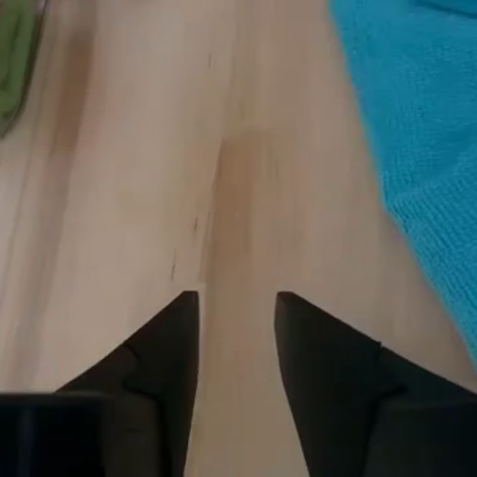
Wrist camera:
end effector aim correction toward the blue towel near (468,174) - right by 76 millimetres and up by 29 millimetres
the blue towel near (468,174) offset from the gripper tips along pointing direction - 42 millimetres
